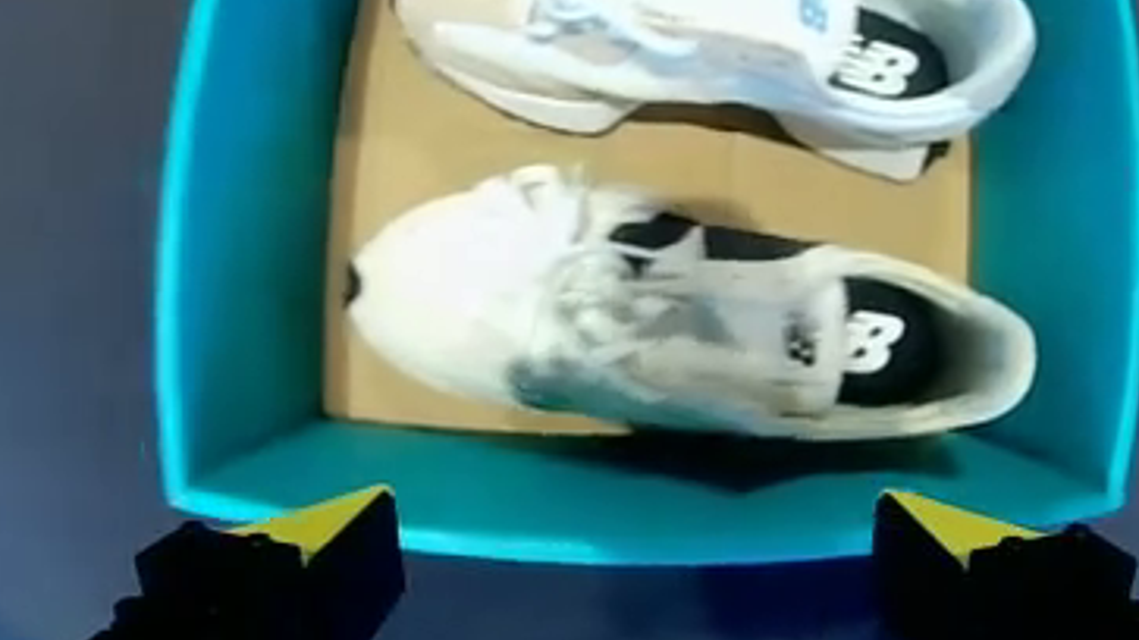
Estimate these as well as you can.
The estimated width of the shoe at (538, 290) is 8.0 cm.
The insole at (892, 61) and the shoe at (538, 290) sit about 20.5 cm from each other.
The distance between the camera and the shoe at (538, 290) comes out to 24.5 cm.
